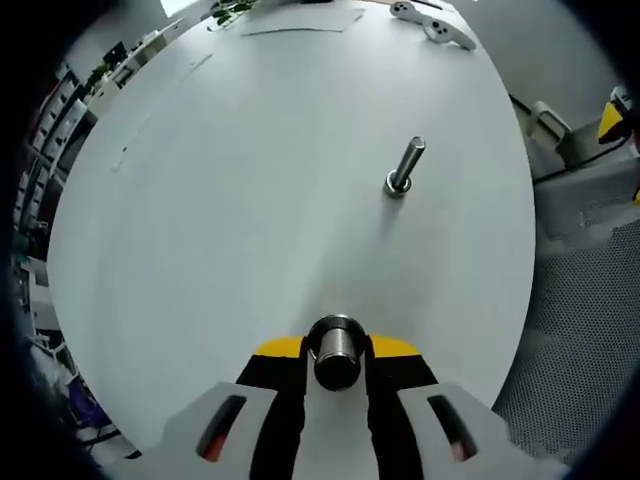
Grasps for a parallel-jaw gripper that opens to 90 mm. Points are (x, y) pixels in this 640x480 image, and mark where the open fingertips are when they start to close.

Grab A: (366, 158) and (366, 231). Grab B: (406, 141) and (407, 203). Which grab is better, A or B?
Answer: B

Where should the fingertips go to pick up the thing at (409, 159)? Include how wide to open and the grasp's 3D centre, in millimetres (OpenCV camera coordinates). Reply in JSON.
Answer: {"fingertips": [[384, 158], [424, 181]], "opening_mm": 32, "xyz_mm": [49, -50, 131]}

